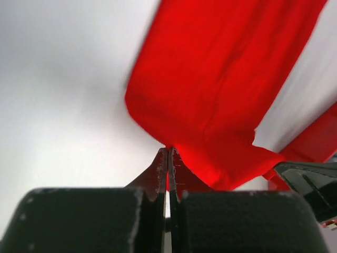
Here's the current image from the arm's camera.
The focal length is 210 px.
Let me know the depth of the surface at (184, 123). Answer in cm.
23 centimeters
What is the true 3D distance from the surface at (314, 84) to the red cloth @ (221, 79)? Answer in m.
0.25 meters
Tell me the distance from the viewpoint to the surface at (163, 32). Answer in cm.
18 centimeters
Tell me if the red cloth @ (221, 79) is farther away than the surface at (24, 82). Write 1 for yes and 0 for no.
1
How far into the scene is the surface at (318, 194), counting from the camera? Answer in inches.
11 inches
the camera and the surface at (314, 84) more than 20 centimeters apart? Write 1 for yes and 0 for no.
1
